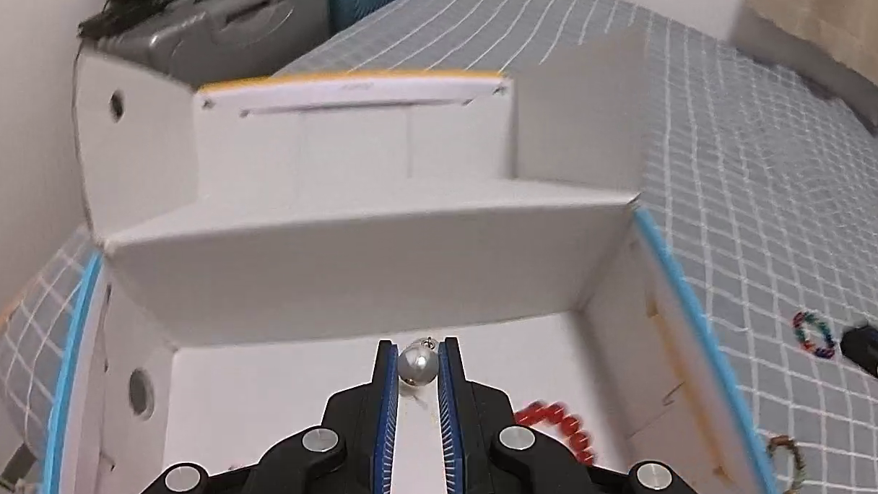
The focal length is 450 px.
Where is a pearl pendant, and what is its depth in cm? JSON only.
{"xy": [420, 358], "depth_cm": 12.2}
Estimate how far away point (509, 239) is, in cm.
26.7
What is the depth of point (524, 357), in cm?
31.7
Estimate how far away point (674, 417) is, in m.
0.22
